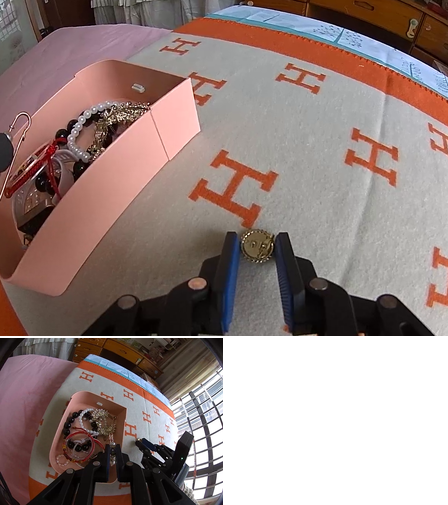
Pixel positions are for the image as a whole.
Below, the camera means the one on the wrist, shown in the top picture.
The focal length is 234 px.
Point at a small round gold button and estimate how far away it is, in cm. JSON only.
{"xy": [256, 246], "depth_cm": 12.4}
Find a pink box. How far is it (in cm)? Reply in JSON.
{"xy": [133, 160], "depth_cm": 12.7}
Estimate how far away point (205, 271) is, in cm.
8.9
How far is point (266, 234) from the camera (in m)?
0.128
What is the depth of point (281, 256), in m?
0.100
